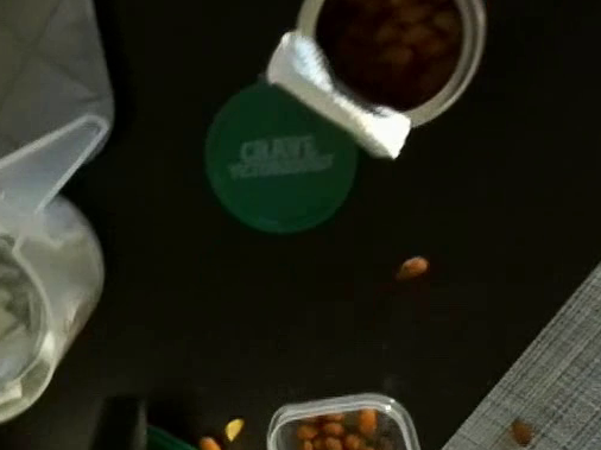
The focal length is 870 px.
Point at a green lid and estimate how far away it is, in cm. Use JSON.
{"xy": [283, 156], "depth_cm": 49.7}
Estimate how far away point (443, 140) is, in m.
0.47
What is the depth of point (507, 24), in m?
0.45
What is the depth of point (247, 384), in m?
0.56
